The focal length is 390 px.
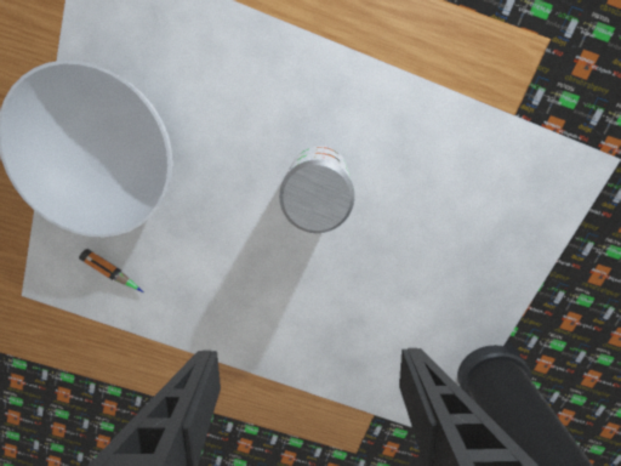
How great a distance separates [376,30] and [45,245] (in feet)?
1.543

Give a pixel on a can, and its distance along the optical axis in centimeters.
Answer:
(317, 191), 33.8 centimeters

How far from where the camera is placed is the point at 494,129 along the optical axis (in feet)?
1.418

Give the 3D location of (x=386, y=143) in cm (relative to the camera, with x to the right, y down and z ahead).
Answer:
(8.5, -10.0, 44.2)

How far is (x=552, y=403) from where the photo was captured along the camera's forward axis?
55.17 inches

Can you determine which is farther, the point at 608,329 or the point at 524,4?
the point at 608,329

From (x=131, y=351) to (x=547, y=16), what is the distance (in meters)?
1.224

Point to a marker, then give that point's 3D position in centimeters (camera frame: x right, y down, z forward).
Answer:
(107, 268), at (-25.2, 4.4, 48.9)

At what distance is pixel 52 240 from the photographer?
1.627 feet

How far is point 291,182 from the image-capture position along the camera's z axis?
0.336 m

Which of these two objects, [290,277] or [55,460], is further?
[55,460]

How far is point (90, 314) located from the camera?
52.8cm

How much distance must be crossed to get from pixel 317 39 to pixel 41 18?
0.291 meters

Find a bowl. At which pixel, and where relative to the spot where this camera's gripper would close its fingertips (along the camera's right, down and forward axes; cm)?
(85,148), offset (-25.8, -14.6, 31.2)

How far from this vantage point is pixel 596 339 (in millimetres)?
1314

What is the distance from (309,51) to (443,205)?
0.227 metres

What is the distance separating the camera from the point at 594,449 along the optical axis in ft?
4.783

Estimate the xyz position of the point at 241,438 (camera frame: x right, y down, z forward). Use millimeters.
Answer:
(-262, 787, 1510)

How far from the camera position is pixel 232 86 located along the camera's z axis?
42.9 cm

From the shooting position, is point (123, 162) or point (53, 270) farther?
point (53, 270)
